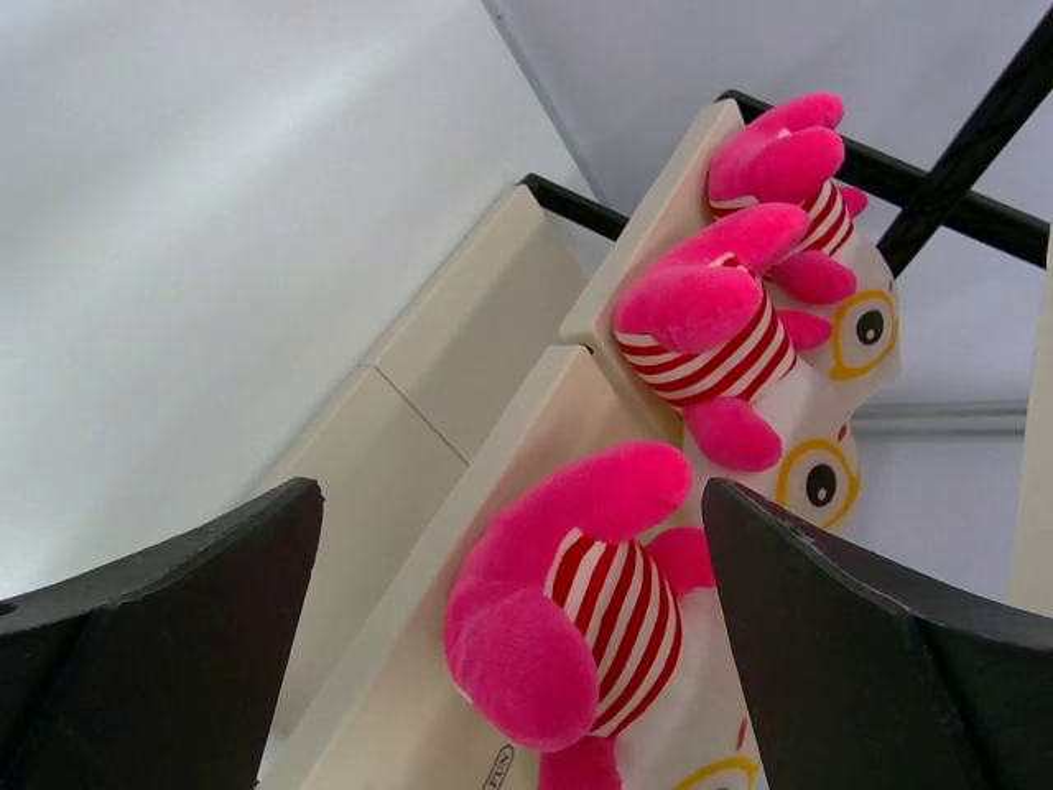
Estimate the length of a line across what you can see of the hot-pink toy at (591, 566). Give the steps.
True size ≈ 10.8 cm
Edge pixels: (512, 739), (648, 443)
Apparent size = √((648 - 512)² + (739 - 443)²) = 326 px
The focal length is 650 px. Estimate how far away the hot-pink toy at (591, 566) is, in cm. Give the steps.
Distance = focal length · true size / apparent size = 650 · 10.8 / 326 = 21.5 cm
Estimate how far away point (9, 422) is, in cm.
34.3
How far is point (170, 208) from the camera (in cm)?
40.3
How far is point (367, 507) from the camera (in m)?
0.46
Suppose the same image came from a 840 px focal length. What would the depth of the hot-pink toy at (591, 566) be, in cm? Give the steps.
Distance = focal length · true size / apparent size = 840 · 10.8 / 326 = 27.8 cm
